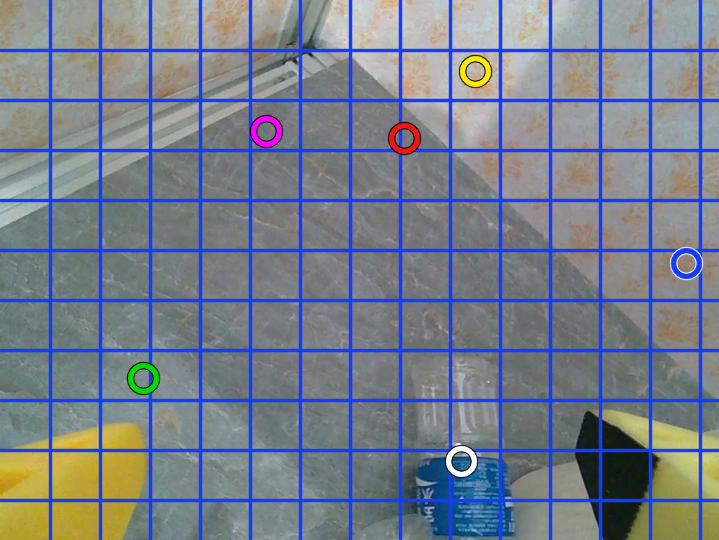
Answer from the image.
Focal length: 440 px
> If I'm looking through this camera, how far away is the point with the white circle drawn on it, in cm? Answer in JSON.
{"estimate_cm": 29.1}
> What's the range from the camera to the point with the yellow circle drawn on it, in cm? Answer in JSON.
{"estimate_cm": 47.4}
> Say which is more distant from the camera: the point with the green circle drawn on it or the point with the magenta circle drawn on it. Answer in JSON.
{"estimate": "point with the magenta circle drawn on it"}
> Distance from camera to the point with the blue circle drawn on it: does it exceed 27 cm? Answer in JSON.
{"estimate": true}
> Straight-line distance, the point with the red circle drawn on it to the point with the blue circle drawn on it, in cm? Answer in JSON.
{"estimate_cm": 33.2}
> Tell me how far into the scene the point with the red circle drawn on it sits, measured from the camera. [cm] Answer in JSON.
{"estimate_cm": 51.4}
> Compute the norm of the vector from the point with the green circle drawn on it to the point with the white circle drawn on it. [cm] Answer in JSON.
{"estimate_cm": 21.6}
